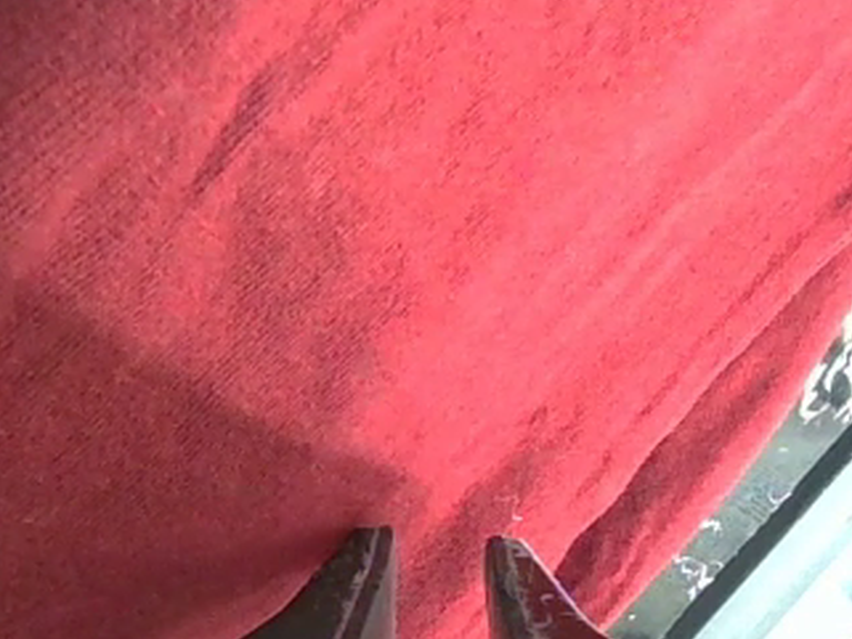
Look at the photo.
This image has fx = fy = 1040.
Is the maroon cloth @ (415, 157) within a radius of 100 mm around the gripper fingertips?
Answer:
yes
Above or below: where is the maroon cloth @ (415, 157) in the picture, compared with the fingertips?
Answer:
above
